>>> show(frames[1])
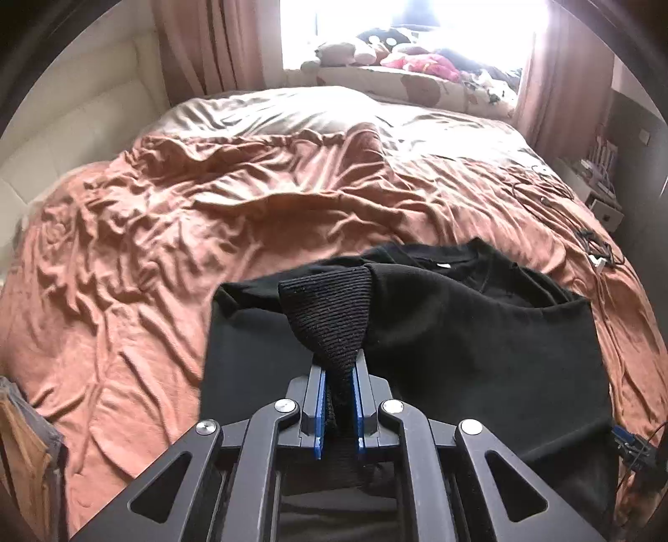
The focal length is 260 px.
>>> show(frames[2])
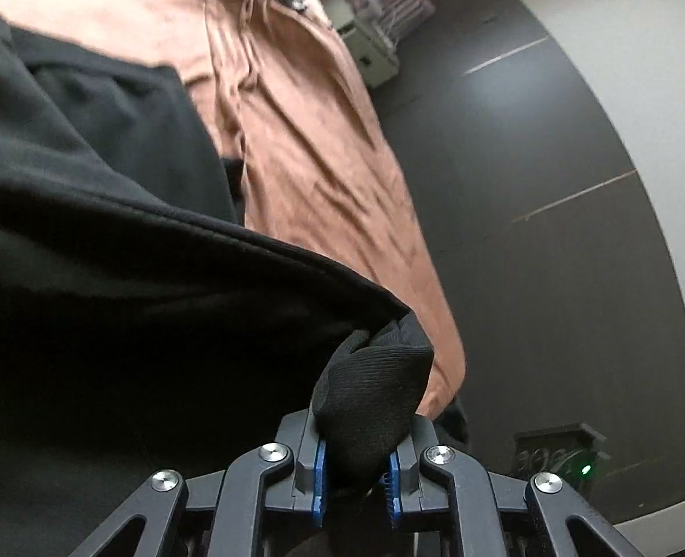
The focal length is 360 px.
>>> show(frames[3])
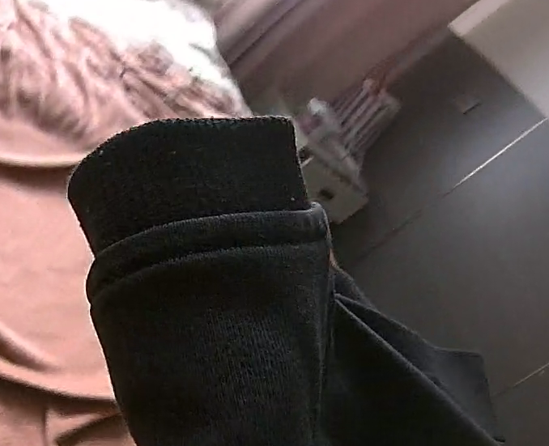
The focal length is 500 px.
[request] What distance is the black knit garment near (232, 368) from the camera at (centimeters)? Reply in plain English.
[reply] The image puts the black knit garment near (232, 368) at a depth of 7.7 cm.
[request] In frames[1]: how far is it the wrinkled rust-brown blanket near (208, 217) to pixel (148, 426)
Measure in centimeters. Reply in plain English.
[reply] Measured in 3D, the distance from the wrinkled rust-brown blanket near (208, 217) to pixel (148, 426) is 34.4 cm.
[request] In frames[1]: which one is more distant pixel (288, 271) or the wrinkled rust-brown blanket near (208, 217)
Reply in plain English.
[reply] Comparing pixel (288, 271) with the wrinkled rust-brown blanket near (208, 217), the object at greater depth is the wrinkled rust-brown blanket near (208, 217).
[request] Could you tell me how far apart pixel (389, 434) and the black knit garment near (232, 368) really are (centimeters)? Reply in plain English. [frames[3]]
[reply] The 3D distance between pixel (389, 434) and the black knit garment near (232, 368) comes to 9.7 cm.
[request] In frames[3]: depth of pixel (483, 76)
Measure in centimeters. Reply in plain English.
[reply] In camera coordinates, pixel (483, 76) has a depth of 178.4 cm.
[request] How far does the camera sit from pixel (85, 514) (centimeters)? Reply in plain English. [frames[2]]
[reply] The distance from the camera to pixel (85, 514) is 9.6 cm.
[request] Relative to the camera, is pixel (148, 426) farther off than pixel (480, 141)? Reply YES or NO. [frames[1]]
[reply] NO
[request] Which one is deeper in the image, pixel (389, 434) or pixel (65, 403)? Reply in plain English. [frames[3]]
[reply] Of pixel (65, 403) and pixel (389, 434), the camera is farther from pixel (65, 403).
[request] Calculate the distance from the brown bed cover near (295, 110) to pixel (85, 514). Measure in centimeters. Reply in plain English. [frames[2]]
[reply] Straight-line distance, the brown bed cover near (295, 110) to pixel (85, 514): 43.8 cm.
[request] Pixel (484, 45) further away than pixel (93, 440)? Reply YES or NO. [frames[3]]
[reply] YES
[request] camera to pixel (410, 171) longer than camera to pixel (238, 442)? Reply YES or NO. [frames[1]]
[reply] YES
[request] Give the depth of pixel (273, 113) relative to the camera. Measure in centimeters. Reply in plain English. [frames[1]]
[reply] Pixel (273, 113) appears at a camera distance of 58.9 cm.
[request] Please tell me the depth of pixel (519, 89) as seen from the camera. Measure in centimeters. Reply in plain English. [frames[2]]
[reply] Judging by eye, pixel (519, 89) is 119.2 cm from the camera.
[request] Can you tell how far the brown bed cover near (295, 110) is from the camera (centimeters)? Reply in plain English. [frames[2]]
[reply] The distance from the camera to the brown bed cover near (295, 110) is 40.6 cm.
